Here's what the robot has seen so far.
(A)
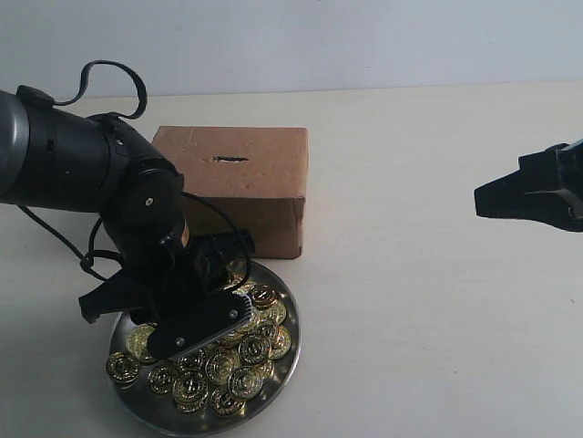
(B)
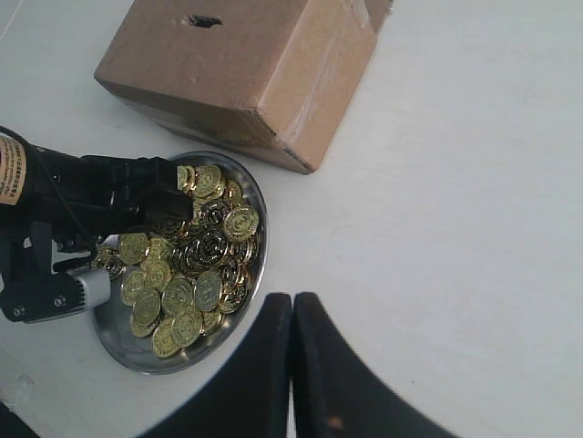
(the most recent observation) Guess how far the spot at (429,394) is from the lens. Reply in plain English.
Looking through the camera, the spot at (429,394) is about 11.2 inches away.
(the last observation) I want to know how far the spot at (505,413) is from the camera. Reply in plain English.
Along the camera's viewing axis, the spot at (505,413) is 10.3 inches out.
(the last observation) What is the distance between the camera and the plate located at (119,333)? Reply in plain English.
By my estimate, the plate located at (119,333) is 16.3 inches from the camera.
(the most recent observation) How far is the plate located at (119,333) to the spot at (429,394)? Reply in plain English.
The direct distance between the plate located at (119,333) and the spot at (429,394) works out to 10.8 inches.
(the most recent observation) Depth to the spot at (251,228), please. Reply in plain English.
The depth of the spot at (251,228) is 14.9 inches.
